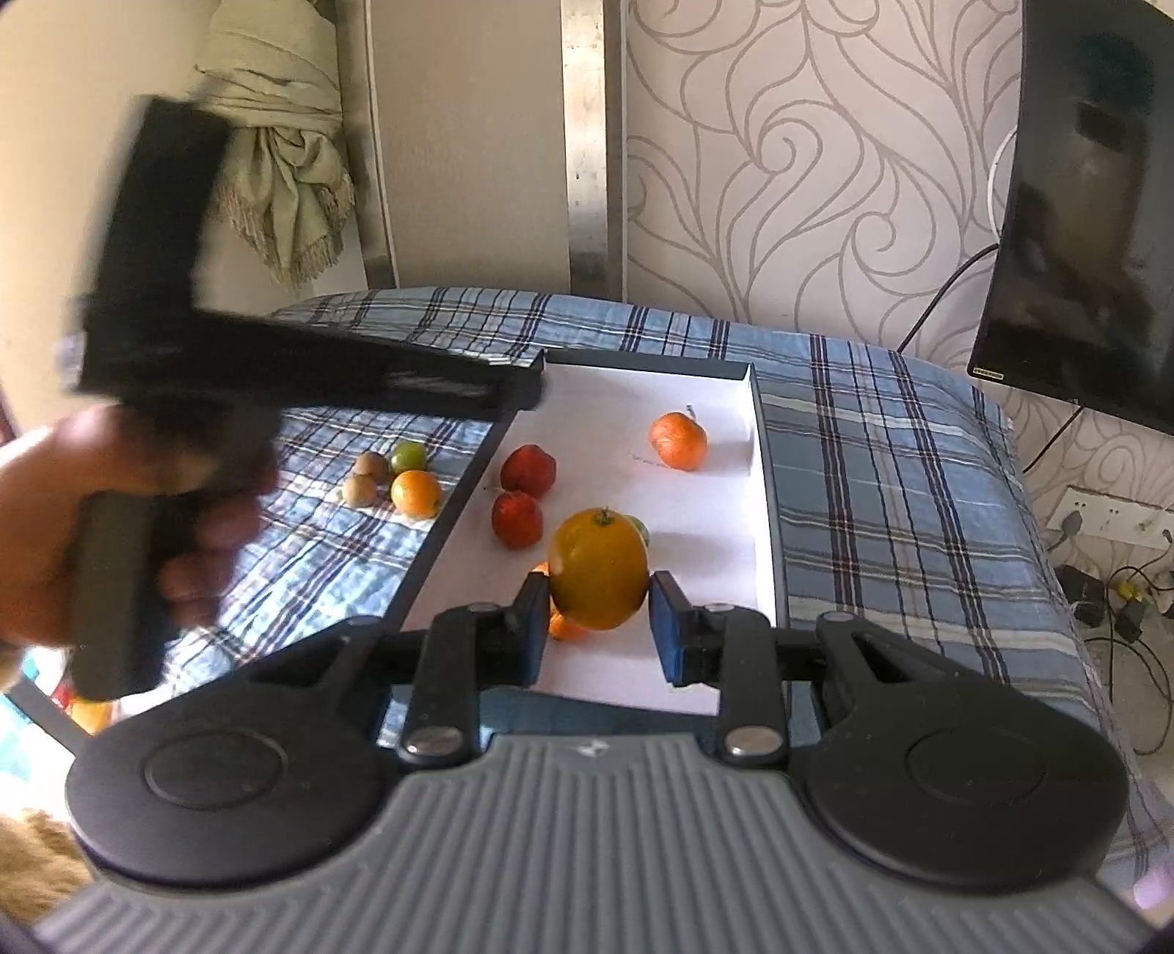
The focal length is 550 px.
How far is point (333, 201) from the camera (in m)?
0.646
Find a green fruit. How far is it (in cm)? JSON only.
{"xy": [409, 455], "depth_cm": 35.9}
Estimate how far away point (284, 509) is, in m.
0.343
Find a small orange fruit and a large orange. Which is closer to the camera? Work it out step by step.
Small orange fruit: at (413, 492), depth ≈ 32.4 cm
Large orange: at (596, 555), depth ≈ 13.0 cm
Comparison: 13.0 < 32.4
Closer: large orange
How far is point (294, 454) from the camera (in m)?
0.395
